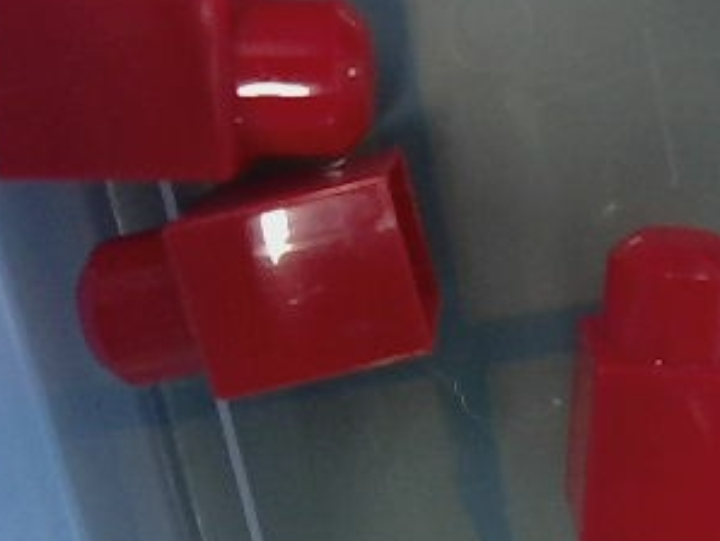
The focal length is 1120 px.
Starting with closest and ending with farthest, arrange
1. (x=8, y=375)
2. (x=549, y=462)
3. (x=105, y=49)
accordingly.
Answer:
(x=105, y=49)
(x=8, y=375)
(x=549, y=462)

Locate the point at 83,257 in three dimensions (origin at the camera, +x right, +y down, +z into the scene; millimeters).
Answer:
(-48, -2, 207)

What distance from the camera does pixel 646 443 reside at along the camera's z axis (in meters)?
0.184

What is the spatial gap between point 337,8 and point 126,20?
0.108ft

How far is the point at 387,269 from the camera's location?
18.1cm

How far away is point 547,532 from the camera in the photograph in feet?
0.759

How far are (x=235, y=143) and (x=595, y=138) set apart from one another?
71 mm

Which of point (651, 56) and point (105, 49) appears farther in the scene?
point (651, 56)

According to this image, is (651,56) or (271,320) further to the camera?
(651,56)

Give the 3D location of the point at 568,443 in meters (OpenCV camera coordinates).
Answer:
(0.042, 0.035, 0.225)

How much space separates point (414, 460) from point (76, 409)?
0.066 m

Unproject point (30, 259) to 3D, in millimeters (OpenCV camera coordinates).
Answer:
(-55, -2, 200)

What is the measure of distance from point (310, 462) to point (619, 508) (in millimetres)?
70

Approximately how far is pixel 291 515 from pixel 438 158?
80mm

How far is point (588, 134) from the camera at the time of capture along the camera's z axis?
0.693ft

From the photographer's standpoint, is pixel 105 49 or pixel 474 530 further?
pixel 474 530

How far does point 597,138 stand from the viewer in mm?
211

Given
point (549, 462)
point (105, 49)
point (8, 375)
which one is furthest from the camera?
point (549, 462)

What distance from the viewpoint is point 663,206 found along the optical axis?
0.698 ft

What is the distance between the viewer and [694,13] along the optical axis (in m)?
0.204

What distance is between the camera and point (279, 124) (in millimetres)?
182

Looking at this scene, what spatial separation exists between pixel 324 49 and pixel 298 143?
16 mm

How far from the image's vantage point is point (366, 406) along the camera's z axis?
227 millimetres
